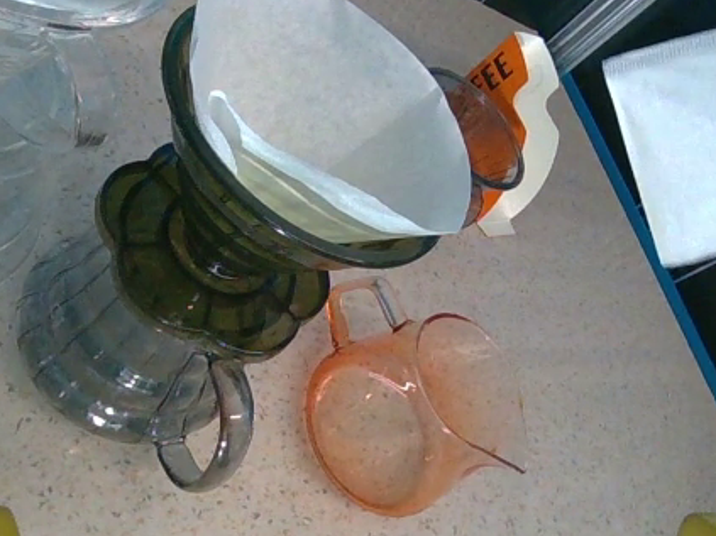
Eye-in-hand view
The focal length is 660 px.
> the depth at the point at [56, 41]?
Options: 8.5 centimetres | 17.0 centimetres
17.0 centimetres
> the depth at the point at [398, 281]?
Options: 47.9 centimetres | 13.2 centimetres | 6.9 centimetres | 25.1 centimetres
47.9 centimetres
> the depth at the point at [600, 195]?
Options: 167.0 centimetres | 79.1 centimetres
79.1 centimetres
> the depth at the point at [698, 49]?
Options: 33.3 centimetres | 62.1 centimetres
33.3 centimetres
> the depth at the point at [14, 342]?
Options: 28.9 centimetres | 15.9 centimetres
28.9 centimetres
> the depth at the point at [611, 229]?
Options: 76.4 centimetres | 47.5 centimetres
76.4 centimetres
